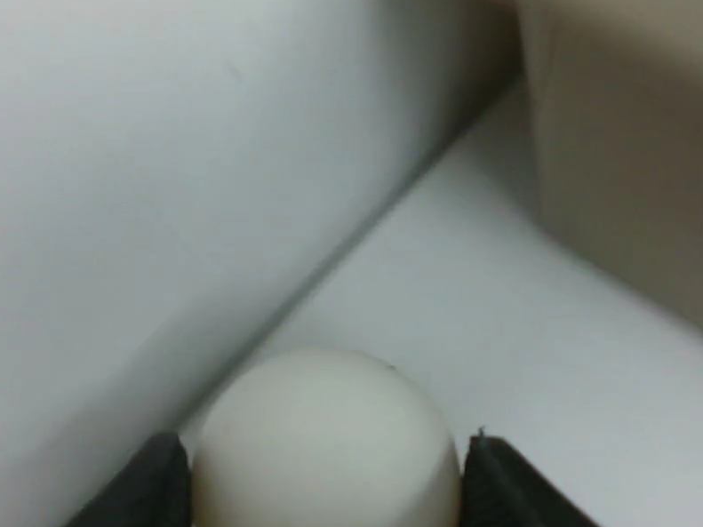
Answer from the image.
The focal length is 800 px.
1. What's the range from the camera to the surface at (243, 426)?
10.6cm.
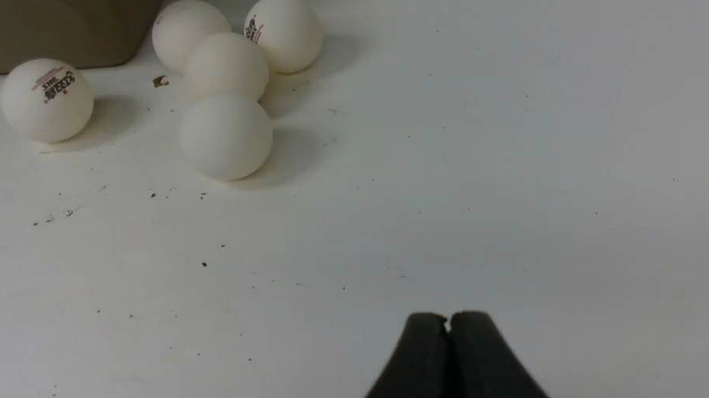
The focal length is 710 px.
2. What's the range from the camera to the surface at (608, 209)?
29.1cm.
